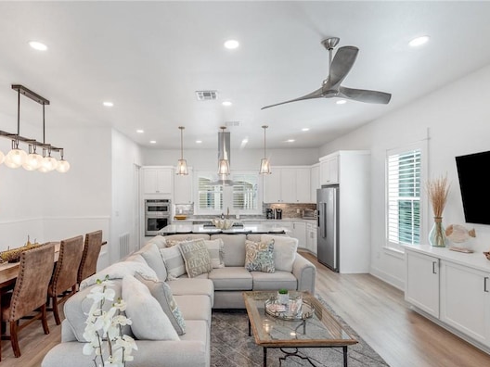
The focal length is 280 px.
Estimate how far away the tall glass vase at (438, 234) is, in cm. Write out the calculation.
Endpoints: (436, 217), (437, 247)
True size ≈ 38.1 cm
Apparent size = √((437 − 436)² + (247 − 217)²) = 30 px
Depth = focal length × true size ÷ apparent size = 280 × 38.1 ÷ 30 = 355.6 cm
